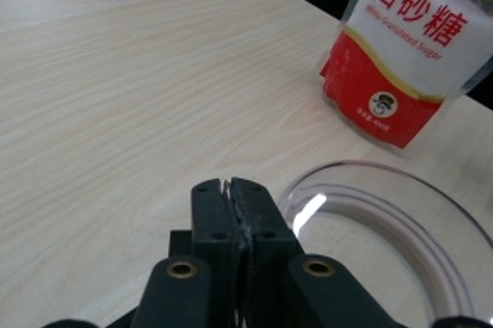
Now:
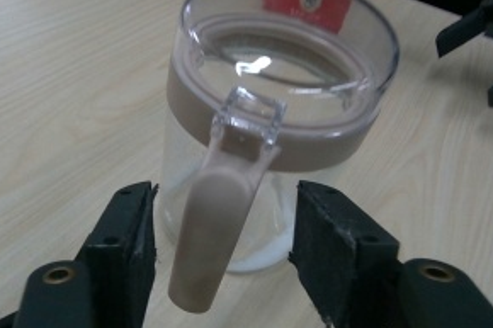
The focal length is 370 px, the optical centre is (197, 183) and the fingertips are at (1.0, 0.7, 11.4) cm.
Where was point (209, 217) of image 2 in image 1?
out of view
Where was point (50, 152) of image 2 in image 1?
[97, 273]
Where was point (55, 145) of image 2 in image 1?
[103, 264]
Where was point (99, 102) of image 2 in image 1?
[152, 209]
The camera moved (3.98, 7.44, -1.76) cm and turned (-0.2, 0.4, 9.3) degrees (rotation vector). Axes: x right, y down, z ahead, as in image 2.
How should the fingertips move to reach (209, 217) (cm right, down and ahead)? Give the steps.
In image 1: out of view, so can't triangulate
Depth ≈ 8.4 cm
Right of the camera = (x - centre x) · depth / focal length = (209 - 197) · 8.4 / 370 = 0.3 cm
Down from the camera = (y - centre y) · depth / focal length = (217 - 183) · 8.4 / 370 = 0.8 cm
Offset = (right, down, depth) - fingertips = (0.3, 0.8, 8.4) - (1.0, 0.7, 11.4) = (-0.7, 0.1, -3.0) cm
If I closed now, would that point be between the fingertips? maybe
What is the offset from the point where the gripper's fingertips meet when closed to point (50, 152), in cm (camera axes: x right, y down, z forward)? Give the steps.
In image 1: (97, 273)
Lens distortion: small
Corrected for the turn = (97, 273) rotated by (0.2, -0.4, -9.3) degrees = (110, 287)
Parallax in y = 287 - 152 = 135 px
Pixels from centre = 287 - 183 = 104 px
Depth = (focal length · move down - pixels from centre · move ahead) / parallax = (370 · 7.44 - 104 · (-1.76)) / 135 = (2752.8 - (-183.04)) / 135 = 2935.84 / 135 = 21.7 cm
Right of the camera = (x - centre x) · depth / focal length = (50 - 197) · 21.7 / 370 = -8.6 cm
Down from the camera = (y - centre y) · depth / focal length = (152 - 183) · 21.7 / 370 = -1.8 cm
Offset = (right, down, depth) - fingertips = (-8.6, -1.8, 21.7) - (1.0, 0.7, 11.4) = (-9.6, -2.5, 10.3) cm
If I closed now, would that point be between the fingertips? no
